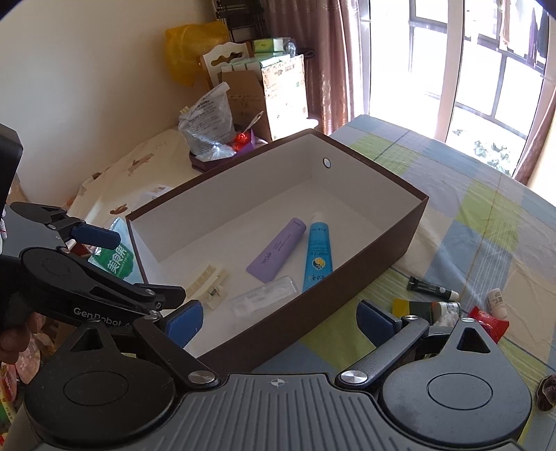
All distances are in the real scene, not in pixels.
The distance separating the spot at pixel [332, 121] and the spot at pixel [289, 312] is roughly 64.2 inches.
The distance separating the spot at pixel [487, 303] and the spot at pixel [318, 107] is roughly 60.3 inches.
The distance separating the spot at pixel [325, 315] and the spot at pixel [321, 231] is roughly 5.3 inches.
The distance between the camera and the spot at pixel [73, 231] comes out to 6.7 inches.
